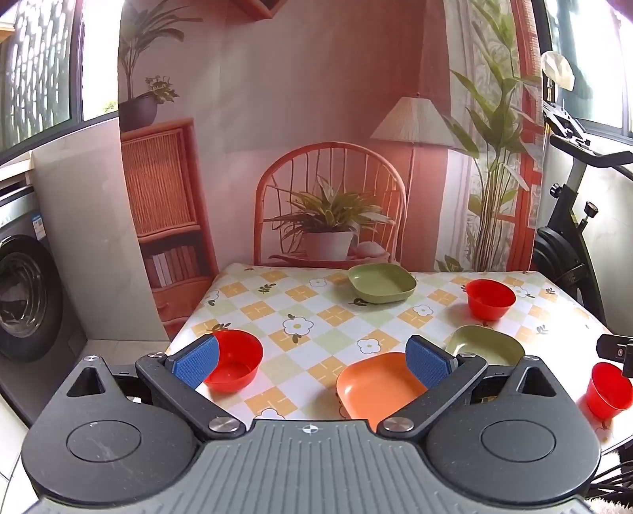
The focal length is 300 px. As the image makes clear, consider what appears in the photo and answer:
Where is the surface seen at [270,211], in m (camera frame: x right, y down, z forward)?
(-0.105, -0.148, 0.767)

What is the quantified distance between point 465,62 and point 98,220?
139.0cm

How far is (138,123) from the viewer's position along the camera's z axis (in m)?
0.587

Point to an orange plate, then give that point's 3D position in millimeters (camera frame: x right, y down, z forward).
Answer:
(376,390), at (98, 182, 407)

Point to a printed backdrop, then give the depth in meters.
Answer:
(317, 119), 0.650 meters

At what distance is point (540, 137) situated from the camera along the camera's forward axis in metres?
0.675

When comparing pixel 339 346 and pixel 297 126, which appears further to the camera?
pixel 297 126

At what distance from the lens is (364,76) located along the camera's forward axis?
23.80 inches

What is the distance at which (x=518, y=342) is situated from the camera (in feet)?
1.382

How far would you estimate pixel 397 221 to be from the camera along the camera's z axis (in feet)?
2.663

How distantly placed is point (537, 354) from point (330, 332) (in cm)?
41.8

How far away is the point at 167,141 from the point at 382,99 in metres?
0.543

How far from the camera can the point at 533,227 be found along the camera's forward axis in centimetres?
79.8

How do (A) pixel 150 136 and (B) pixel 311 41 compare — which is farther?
(A) pixel 150 136

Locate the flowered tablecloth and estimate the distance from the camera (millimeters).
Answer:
(313, 316), 587 millimeters

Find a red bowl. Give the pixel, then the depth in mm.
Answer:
(234,360), 464 mm

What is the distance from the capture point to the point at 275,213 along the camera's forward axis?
77.3 centimetres

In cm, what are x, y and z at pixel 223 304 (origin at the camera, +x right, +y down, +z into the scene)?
(-19.0, 8.2, 62.8)

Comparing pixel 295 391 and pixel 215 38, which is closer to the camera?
pixel 295 391

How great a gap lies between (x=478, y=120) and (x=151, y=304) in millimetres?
1394

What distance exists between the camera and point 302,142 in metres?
0.675

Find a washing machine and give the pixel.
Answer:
(24,301)
